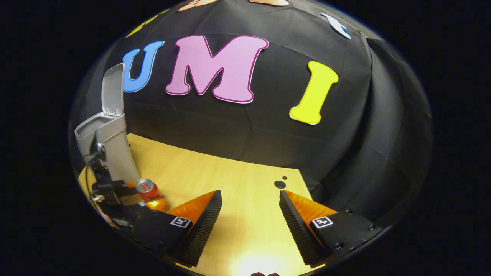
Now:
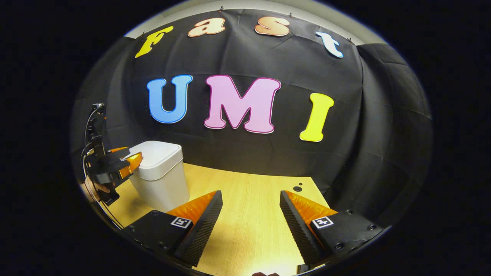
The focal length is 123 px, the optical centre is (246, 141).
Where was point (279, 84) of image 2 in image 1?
[266, 44]
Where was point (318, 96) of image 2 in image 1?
[320, 66]
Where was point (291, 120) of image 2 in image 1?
[279, 90]
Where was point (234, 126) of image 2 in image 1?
[200, 92]
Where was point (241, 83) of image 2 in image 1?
[216, 42]
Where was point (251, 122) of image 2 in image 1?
[222, 87]
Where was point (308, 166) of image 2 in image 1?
[297, 156]
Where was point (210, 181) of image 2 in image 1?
[171, 162]
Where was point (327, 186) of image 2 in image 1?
[317, 183]
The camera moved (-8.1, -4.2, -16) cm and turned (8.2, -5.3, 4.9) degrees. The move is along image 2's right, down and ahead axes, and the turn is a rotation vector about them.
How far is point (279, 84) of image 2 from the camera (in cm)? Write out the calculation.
Match in image 1: (266, 44)
Lens distortion: too large to triangulate
Estimated depth ≈ 48.3 cm
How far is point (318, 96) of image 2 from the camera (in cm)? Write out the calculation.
Match in image 1: (320, 66)
Lens distortion: too large to triangulate
Estimated depth ≈ 48.9 cm
